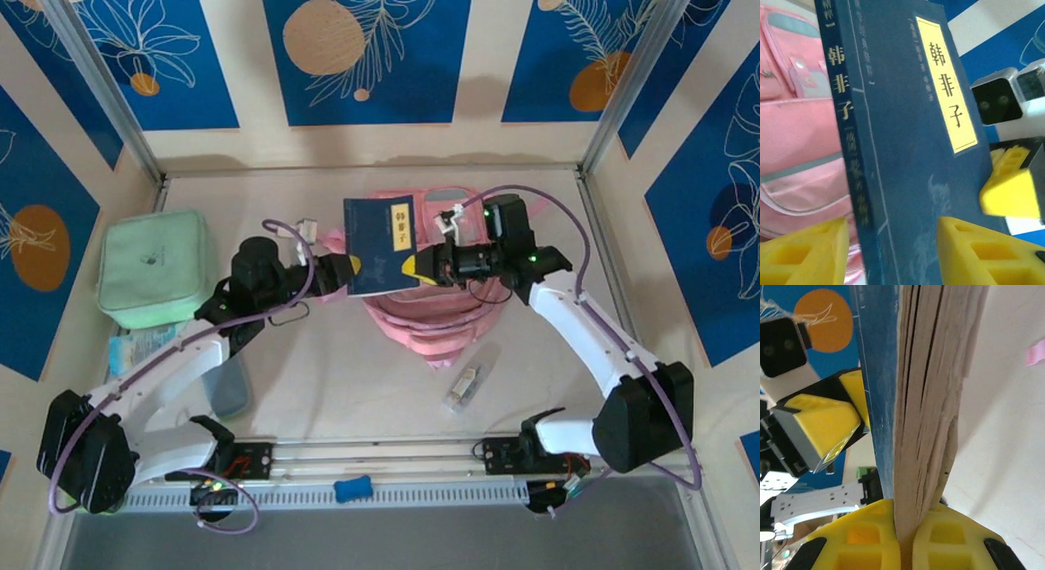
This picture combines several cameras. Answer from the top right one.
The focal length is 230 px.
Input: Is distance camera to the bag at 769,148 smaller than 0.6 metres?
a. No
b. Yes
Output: b.
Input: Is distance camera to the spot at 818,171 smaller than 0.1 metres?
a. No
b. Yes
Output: a.
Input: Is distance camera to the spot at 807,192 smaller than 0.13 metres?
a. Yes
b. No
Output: b.
